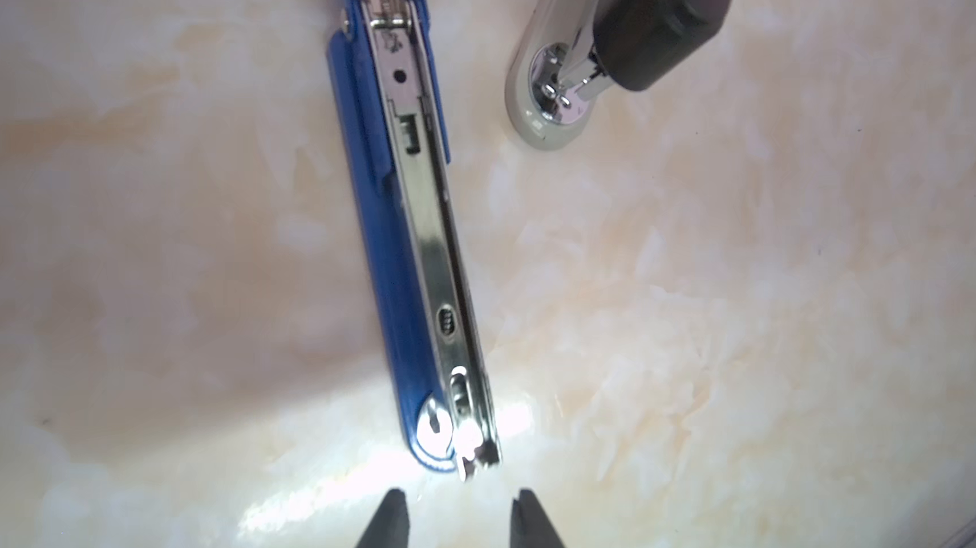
Operator question: is the blue stapler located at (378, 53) to the gripper's left in this view? Write 1 for yes and 0 for no.

1

How far away along the pointing direction is the blue stapler from the gripper fingertips? [cm] No need to be exact. Tell me briefly.

7 cm more.

How much should the hand move up or down, in its own frame, to line up with the blue stapler? [cm] No need to be exact. Tell me briefly.

Looks like 10 cm up.

